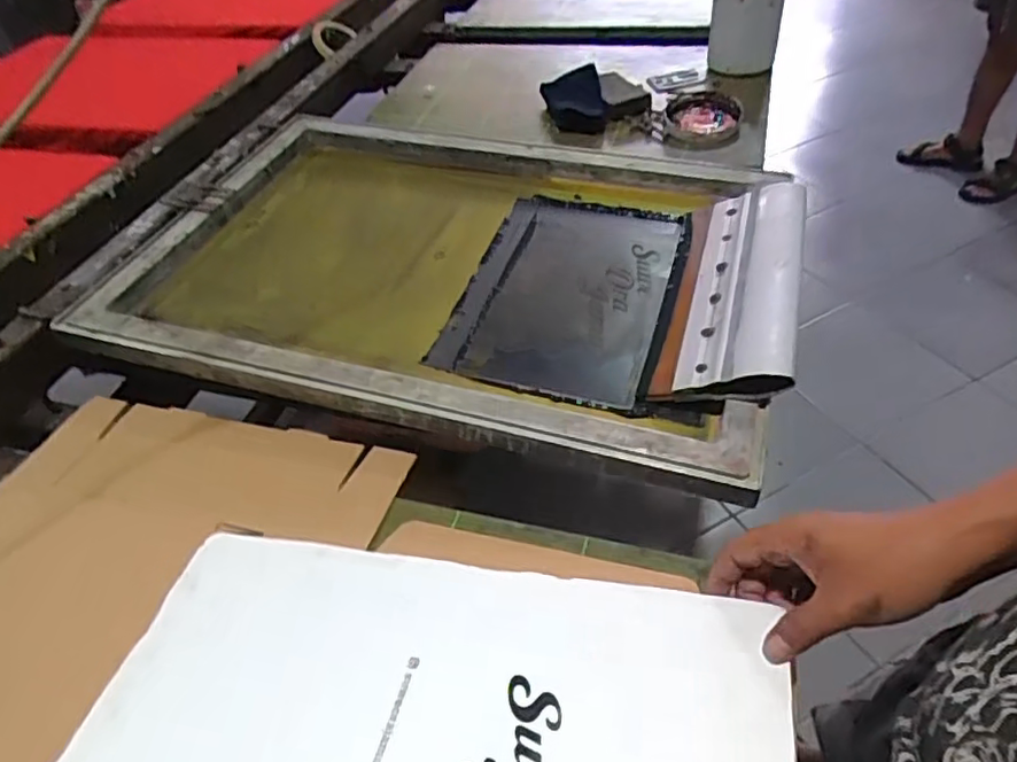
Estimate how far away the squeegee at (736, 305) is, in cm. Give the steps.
Edges: (758, 184), (743, 399)
Real span ≈ 20.8 cm
Span in the image = √((758 - 743)² + (399 - 184)²) = 216 px
Focal length ≈ 700 px
Distance = focal length × real span / span in the image = 700 × 20.8 / 216 = 67.4 cm
